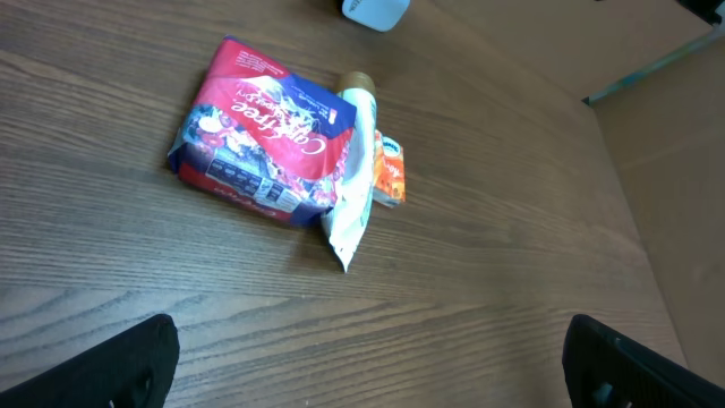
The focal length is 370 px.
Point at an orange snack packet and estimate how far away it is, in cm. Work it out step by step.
Position in the image: (389, 177)
Opposite edges: (388, 206), (391, 139)
Size in pixels = √((391 − 388)² + (206 − 139)²) = 67 px
Real size ≈ 7.6 cm
Depth = focal length × real size ÷ size in pixels = 370 × 7.6 ÷ 67 = 42.0 cm
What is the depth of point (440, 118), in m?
0.54
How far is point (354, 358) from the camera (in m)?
0.33
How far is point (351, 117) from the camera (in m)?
0.35
